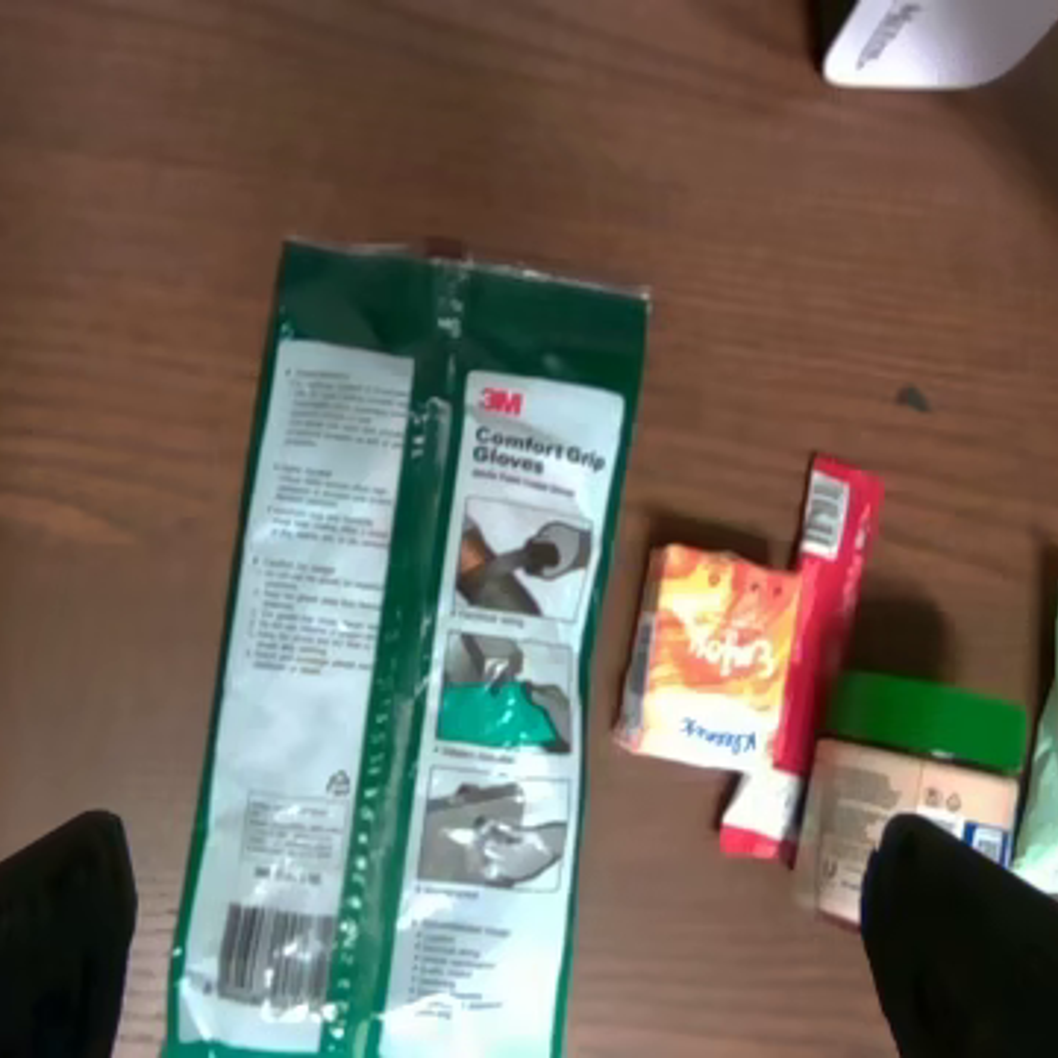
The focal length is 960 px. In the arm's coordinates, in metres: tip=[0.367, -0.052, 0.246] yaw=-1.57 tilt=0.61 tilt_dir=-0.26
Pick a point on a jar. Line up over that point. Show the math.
Jar: pixel (927, 739)
Spot straight below the gripper: (363, 719)
Gap right in the picture ≈ 0.180 m
Gap up in the picture ≈ -0.004 m
Picture right, in the arm's axes = (cos(yaw), sin(yaw)) = (cos(-1.57), sin(-1.57)) = (0.001, -1.000)
Picture up, in the arm's axes = (-sin(yaw), cos(yaw)) = (1.000, 0.001)
Move = gap right * picture right + gap up * picture up = 0.180 * (0.001, -1.000) + (-0.004) * (1.000, 0.001) = (-0.004, -0.180) m
New position = tip + move = (0.367, -0.052) + (-0.004, -0.180) = (0.363, -0.232) m
Length of the move = sqrt((-0.004)^2 + (-0.180)^2) = 0.180 m
Lined up before moving (within 0.02 m)? 0.180 >= 0.02, so no
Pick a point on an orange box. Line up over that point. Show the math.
Orange box: pixel (709, 662)
Spot straight below the gripper: (363, 719)
Gap right in the picture ≈ 0.120 m
Gap up in the picture ≈ 0.020 m
Picture right, in the arm's axes = (cos(yaw), sin(yaw)) = (cos(-1.57), sin(-1.57)) = (0.001, -1.000)
Picture up, in the arm's axes = (-sin(yaw), cos(yaw)) = (1.000, 0.001)
Move = gap right * picture right + gap up * picture up = 0.120 * (0.001, -1.000) + 0.020 * (1.000, 0.001) = (0.020, -0.120) m
New position = tip + move = (0.367, -0.052) + (0.020, -0.120) = (0.387, -0.172) m
Length of the move = sqrt(0.020^2 + (-0.120)^2) = 0.122 m
Lined up before moving (within 0.02 m)? 0.122 >= 0.02, so no
